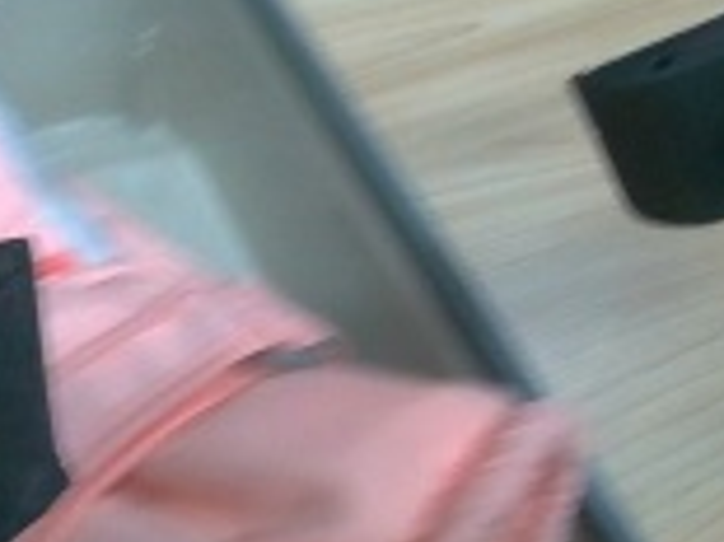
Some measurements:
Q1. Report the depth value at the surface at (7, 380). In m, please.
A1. 0.083 meters.

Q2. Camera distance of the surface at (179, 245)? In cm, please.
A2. 31.4 centimeters from the camera.

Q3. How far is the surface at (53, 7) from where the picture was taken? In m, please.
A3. About 0.298 meters.

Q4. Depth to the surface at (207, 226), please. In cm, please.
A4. I'd say 32.0 centimeters.

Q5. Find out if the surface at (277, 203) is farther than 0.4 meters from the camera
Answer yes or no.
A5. No

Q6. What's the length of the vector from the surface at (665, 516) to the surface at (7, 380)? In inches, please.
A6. 9.5 inches or so.

